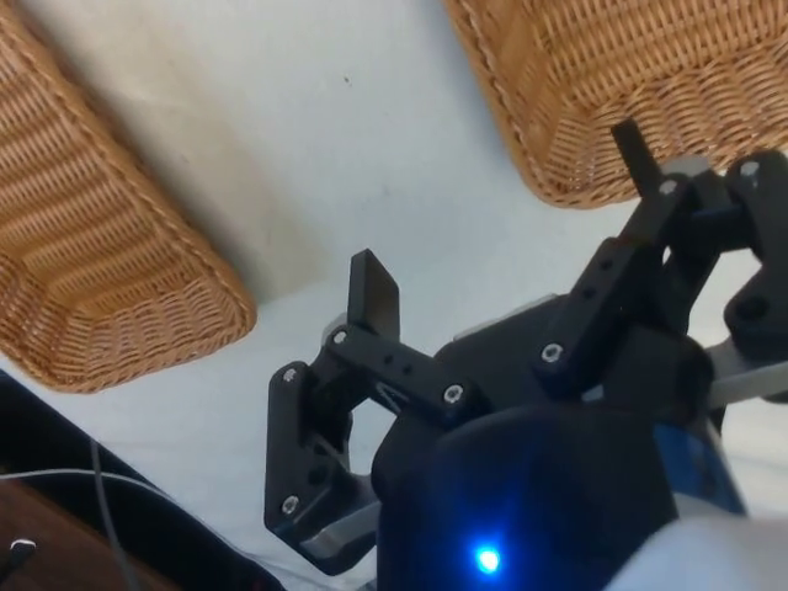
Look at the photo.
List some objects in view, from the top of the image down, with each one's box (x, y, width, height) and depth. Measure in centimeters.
- brown wicker basket: [444, 0, 344, 208], 43.3 cm
- brown wicker basket: [0, 0, 256, 392], 56.5 cm

